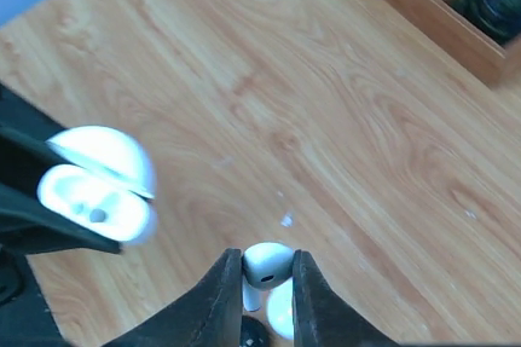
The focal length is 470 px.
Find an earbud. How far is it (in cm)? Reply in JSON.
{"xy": [266, 261], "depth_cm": 14.1}
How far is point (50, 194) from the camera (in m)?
0.195
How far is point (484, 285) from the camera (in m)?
0.377
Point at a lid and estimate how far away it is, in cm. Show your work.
Location: (103, 150)
Edges: (64, 130), (155, 178)
Size in pixels = sqrt((155 - 64)^2 + (178 - 130)^2) = 103 px
Real size ≈ 4.2 cm
Depth = focal length * real size / size in pixels = 470 * 4.2 / 103 = 19.2 cm
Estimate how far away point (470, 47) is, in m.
0.439
